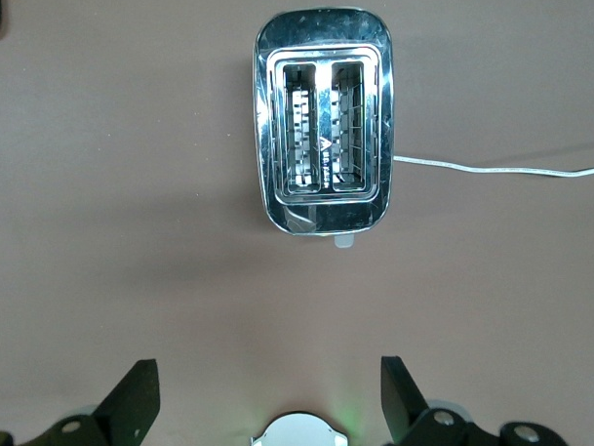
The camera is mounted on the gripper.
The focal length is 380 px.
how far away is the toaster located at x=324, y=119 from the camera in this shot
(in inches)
16.3 inches
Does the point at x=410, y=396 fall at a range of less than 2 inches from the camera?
no
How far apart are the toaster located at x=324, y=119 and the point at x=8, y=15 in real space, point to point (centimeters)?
51.6 centimeters
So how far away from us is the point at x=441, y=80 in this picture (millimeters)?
573 millimeters
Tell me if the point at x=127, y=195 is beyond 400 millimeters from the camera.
yes
